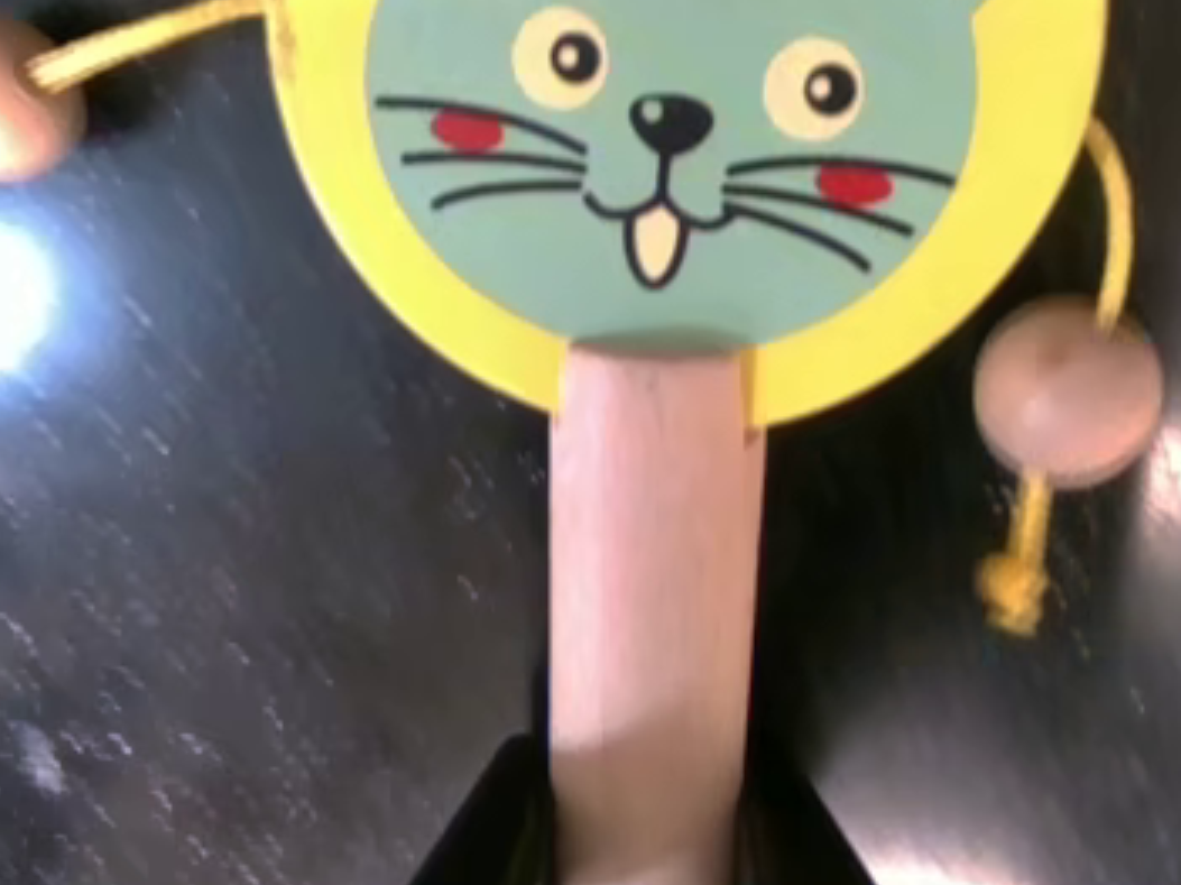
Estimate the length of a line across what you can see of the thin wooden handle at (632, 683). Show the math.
Actual size ≈ 1.4 cm
Edges: (549, 682), (747, 686)
Size in pixels = √((747 - 549)² + (686 - 682)²) = 198 px
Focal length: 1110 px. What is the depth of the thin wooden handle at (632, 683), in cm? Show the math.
Distance from the camera = focal length · actual size / size in pixels = 1110 · 1.4 / 198 = 7.8 cm
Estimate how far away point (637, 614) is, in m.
0.075
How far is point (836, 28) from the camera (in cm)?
6.6
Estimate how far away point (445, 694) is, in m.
0.099
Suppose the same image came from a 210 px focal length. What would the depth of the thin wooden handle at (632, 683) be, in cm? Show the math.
Distance from the camera = focal length · actual size / size in pixels = 210 · 1.4 / 198 = 1.5 cm
